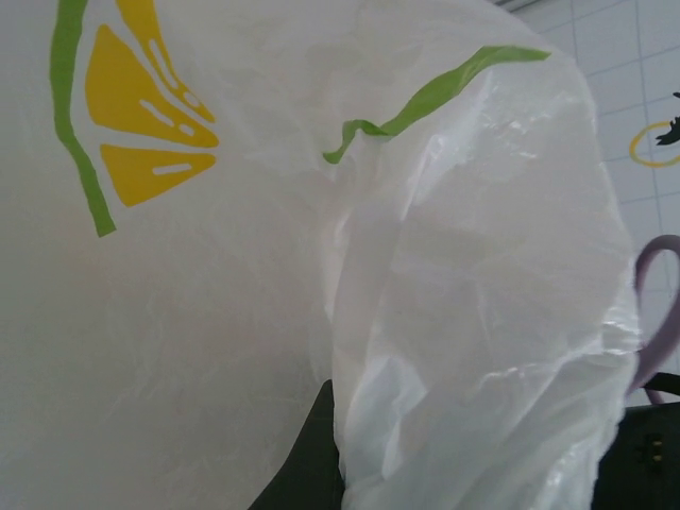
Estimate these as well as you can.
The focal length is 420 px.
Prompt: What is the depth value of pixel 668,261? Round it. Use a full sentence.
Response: Pixel 668,261 appears at a camera distance of 63 cm.

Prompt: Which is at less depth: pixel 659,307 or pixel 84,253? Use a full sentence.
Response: In the comparison between pixel 659,307 and pixel 84,253, the closer to the camera is pixel 84,253.

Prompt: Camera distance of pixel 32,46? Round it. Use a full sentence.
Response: Pixel 32,46 sits 22 cm from the camera.

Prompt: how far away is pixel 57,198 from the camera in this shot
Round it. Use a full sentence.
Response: Looking through the camera, pixel 57,198 is about 21 cm away.

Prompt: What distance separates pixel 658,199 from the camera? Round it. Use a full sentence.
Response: The camera depth at pixel 658,199 is 63 cm.

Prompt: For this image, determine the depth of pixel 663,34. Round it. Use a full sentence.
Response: Looking through the camera, pixel 663,34 is about 61 cm away.

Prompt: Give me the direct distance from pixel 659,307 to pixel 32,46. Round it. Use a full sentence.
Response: Measured point to point, pixel 659,307 and pixel 32,46 are 81 cm apart.

